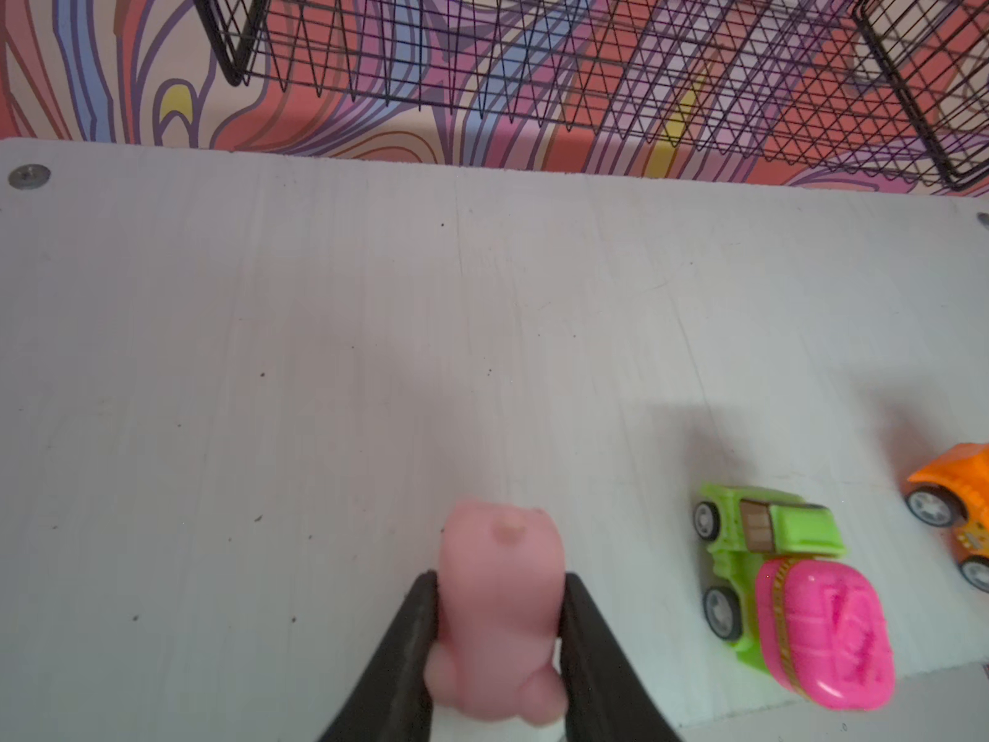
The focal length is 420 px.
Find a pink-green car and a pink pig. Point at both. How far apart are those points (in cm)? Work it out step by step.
Pink-green car: pixel (796, 614), depth: about 9.8 cm
Pink pig: pixel (491, 673), depth: about 7.9 cm
Gap across the image: about 7.2 cm
Depth gap = 9.8 - 7.9 = 1.9 cm
Straight-line distance = sqrt(gap across the image^2 + depth gap^2) = sqrt(7.2^2 + 1.9^2) = 7.4 cm
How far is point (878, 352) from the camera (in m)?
0.180
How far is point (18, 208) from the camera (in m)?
0.143
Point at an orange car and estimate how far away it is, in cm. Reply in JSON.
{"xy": [985, 503], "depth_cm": 13.5}
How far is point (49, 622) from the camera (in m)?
0.099
